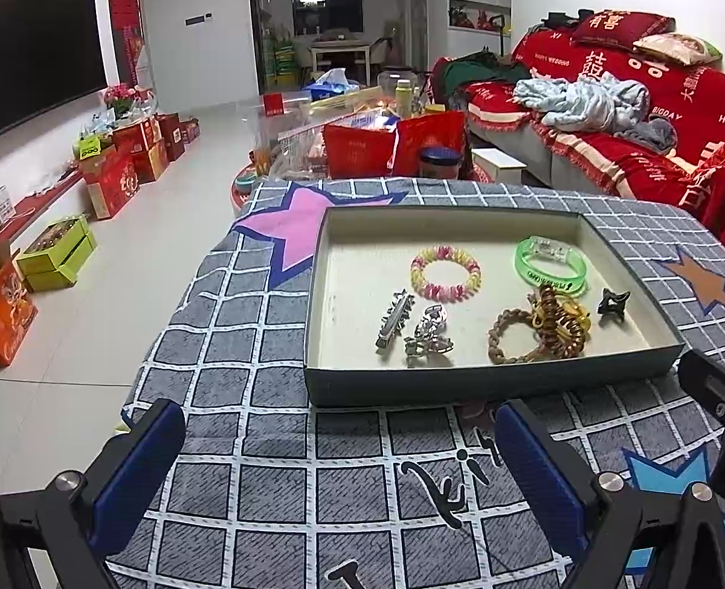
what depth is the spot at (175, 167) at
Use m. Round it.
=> 2.35 m
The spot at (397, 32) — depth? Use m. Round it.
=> 4.75 m
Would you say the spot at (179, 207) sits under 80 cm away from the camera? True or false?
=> false
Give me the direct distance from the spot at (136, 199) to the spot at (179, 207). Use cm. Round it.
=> 44 cm
